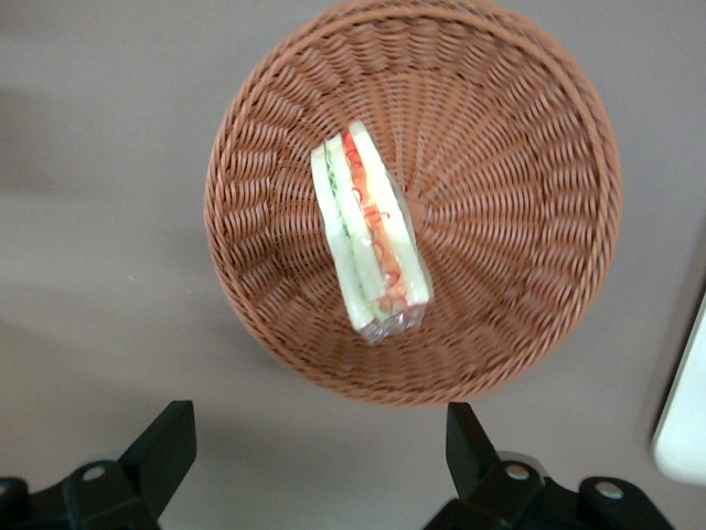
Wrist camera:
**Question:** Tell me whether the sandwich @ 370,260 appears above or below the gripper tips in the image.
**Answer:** above

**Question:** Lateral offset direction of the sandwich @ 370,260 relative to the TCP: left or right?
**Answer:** right

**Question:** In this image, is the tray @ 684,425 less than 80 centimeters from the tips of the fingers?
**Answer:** yes

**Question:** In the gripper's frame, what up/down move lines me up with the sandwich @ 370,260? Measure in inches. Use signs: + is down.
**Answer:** -1.7

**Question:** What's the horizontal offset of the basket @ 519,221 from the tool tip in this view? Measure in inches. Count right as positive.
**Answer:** +5.6

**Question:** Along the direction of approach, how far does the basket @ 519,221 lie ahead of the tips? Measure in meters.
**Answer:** 0.186

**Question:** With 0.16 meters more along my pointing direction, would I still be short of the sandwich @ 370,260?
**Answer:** no

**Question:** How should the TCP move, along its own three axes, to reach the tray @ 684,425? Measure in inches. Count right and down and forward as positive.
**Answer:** [+12.2, +4.8, +7.9]

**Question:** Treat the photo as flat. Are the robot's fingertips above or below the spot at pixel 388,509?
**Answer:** above

